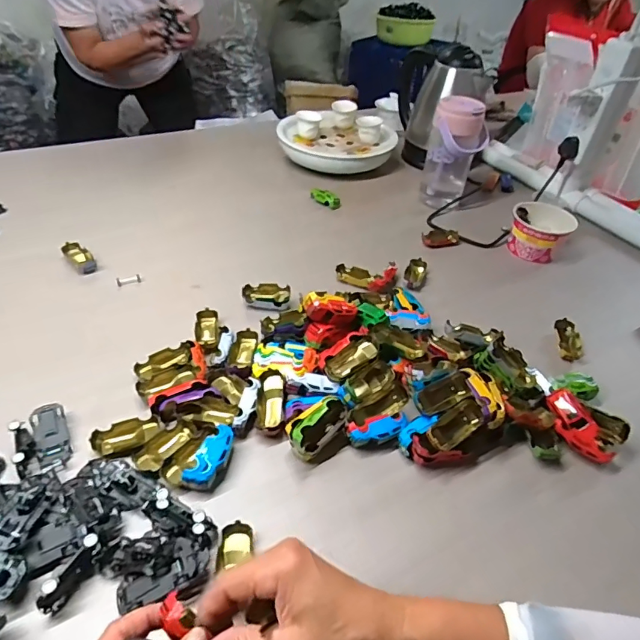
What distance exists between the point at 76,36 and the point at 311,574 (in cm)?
149.8

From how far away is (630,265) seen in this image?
2.465 ft

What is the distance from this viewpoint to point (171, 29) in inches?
45.93

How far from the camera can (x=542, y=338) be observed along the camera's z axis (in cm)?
62.7

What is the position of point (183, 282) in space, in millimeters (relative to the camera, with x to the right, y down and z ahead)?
(-198, -55, 686)

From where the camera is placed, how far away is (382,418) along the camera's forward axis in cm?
48.7

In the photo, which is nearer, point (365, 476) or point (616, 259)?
point (365, 476)

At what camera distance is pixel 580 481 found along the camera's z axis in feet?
1.58

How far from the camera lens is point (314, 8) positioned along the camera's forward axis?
7.292 feet

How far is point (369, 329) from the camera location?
56.5cm

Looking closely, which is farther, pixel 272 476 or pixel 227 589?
pixel 272 476

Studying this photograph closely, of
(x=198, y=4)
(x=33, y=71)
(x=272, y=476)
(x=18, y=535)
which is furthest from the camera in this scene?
(x=33, y=71)

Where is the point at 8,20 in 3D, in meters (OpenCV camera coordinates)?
(-1.239, -1.189, 1.877)

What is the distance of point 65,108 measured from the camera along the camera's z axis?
1569 millimetres

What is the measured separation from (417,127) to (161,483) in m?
0.88

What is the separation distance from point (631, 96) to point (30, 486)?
1010mm

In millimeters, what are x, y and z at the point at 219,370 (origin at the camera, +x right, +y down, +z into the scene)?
(-114, 57, 535)

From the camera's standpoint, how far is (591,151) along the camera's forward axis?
32.98 inches

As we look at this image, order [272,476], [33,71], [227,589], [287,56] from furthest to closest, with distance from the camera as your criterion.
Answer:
[287,56] > [33,71] > [272,476] > [227,589]

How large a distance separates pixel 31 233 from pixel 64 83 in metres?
1.07

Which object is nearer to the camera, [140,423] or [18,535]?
[18,535]

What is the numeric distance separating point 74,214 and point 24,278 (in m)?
0.17

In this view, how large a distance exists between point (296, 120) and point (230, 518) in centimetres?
80.9
